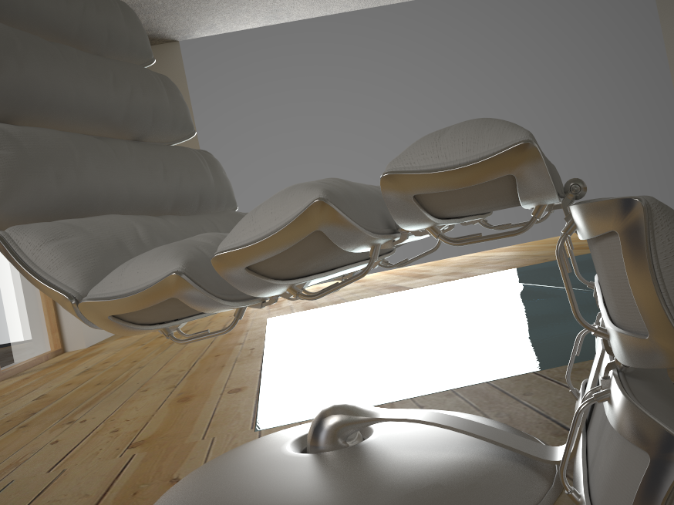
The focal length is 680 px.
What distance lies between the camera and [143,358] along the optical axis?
2904 millimetres

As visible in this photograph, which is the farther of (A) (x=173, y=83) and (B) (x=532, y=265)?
(B) (x=532, y=265)

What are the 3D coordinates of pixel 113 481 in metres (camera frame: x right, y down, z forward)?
(-0.36, 0.37, 1.11)

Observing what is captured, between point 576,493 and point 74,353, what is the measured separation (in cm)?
368

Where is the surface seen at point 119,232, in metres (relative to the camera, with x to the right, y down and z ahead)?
(-0.24, -0.02, 0.75)

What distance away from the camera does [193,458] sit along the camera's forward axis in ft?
3.81

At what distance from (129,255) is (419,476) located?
1.28ft

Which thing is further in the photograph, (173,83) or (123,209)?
(173,83)

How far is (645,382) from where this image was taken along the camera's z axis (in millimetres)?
626

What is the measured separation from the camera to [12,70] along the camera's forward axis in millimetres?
802

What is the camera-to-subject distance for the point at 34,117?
876 millimetres

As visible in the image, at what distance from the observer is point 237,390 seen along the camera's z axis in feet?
5.63

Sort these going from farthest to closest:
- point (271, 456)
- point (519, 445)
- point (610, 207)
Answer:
1. point (271, 456)
2. point (519, 445)
3. point (610, 207)

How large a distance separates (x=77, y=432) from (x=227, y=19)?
5019mm

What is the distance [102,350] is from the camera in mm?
3690

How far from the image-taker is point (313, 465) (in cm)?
79

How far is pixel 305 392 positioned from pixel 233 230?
981 millimetres

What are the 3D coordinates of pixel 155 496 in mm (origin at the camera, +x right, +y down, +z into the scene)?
(-264, 355, 992)

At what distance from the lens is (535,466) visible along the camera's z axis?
2.56 feet

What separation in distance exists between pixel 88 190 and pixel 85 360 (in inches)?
108

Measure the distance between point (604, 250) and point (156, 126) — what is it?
2.60 ft

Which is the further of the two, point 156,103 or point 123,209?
point 156,103

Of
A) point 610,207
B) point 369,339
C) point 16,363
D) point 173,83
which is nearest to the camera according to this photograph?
point 610,207
